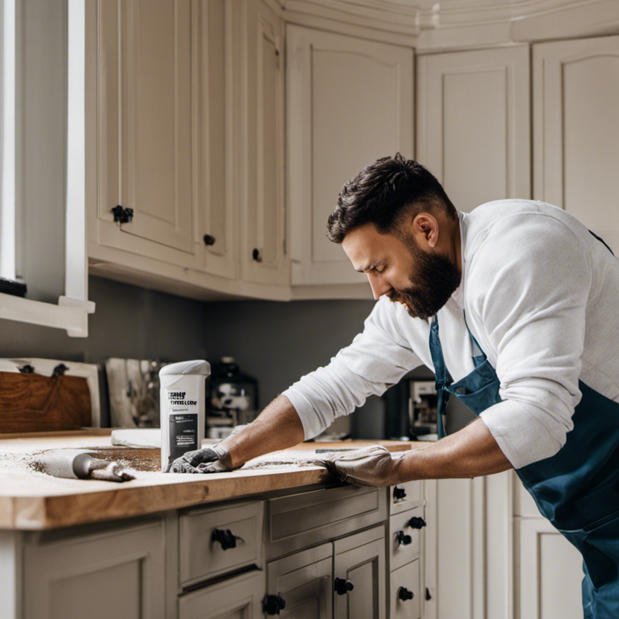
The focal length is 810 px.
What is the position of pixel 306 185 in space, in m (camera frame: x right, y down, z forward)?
(-0.01, -0.45, 2.93)

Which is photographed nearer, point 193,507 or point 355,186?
point 193,507

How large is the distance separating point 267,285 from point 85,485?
192cm

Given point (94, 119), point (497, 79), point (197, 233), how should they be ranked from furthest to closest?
point (497, 79), point (197, 233), point (94, 119)

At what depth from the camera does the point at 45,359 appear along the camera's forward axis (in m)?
2.10

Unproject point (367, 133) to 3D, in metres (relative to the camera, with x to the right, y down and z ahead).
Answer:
(0.21, -0.65, 2.98)

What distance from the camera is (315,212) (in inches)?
116

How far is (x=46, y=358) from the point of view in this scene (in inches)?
84.9

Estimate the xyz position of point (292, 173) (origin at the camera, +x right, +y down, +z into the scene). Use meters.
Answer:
(-0.06, -0.49, 2.93)

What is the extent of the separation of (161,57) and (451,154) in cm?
123

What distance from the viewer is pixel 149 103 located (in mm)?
2102

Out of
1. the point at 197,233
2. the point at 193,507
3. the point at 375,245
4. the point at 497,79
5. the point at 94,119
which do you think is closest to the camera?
the point at 193,507

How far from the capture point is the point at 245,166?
268 cm

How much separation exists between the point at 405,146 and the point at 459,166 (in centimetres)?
21

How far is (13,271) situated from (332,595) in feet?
3.57

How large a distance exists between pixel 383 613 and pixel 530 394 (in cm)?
76

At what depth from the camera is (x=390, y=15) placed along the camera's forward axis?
117 inches

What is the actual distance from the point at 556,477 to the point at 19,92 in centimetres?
152

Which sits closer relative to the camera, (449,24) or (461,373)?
(461,373)

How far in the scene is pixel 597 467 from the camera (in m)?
1.32

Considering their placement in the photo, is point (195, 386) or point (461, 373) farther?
point (461, 373)

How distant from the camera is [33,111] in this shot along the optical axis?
199cm

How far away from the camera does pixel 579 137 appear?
2.87 m
